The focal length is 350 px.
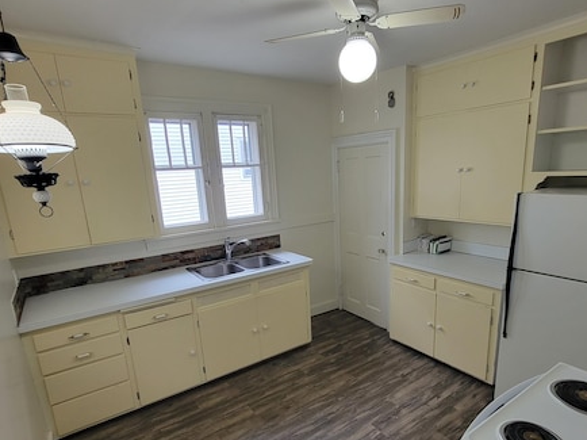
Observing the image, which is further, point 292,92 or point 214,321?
point 292,92

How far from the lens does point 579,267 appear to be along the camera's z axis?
1997 millimetres

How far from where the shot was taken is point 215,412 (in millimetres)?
2485

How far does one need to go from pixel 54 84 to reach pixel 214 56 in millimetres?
1107

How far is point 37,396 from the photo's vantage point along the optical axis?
2.01 meters

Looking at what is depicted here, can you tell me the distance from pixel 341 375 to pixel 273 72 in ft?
9.09

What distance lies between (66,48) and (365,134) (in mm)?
2495

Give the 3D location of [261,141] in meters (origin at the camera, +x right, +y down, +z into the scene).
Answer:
(-0.31, -0.75, 3.58)

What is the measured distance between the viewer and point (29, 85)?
2312 mm

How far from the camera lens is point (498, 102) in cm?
270

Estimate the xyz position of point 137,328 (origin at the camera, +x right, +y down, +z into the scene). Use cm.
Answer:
(-110, 78, 245)

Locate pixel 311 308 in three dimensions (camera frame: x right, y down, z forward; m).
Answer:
(0.22, 1.05, 4.01)

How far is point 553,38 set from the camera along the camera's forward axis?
7.80 feet

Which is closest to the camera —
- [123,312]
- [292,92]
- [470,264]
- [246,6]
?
[246,6]

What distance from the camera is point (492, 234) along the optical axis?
3048 millimetres

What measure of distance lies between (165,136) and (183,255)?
1034 mm

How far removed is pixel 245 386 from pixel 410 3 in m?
2.85

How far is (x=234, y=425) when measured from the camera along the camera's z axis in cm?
233

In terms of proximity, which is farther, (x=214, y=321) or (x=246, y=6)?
(x=214, y=321)

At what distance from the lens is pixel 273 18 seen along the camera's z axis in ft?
7.19

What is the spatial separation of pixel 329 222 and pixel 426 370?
189cm

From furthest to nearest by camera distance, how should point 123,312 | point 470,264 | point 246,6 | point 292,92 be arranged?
point 292,92, point 470,264, point 123,312, point 246,6

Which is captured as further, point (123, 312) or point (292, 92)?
point (292, 92)
